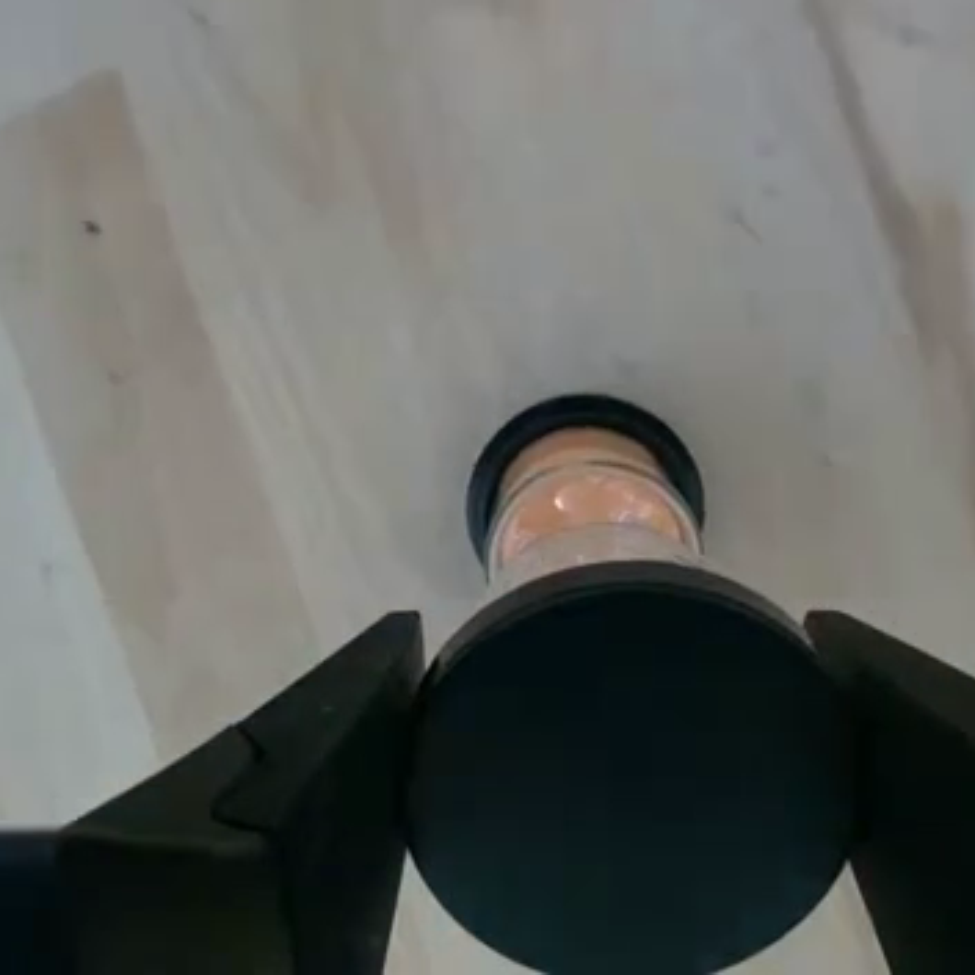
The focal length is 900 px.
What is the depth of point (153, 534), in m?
0.186
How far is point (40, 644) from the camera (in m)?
0.194
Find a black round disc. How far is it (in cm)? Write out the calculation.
Location: (633, 805)
Opposite edges: (412, 767), (852, 767)
Span in the image = 852 − 412 = 440 px
Actual span ≈ 4.0 cm
Depth = focal length × actual span / span in the image = 900 × 4.0 / 440 = 8.2 cm
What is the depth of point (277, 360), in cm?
17.6
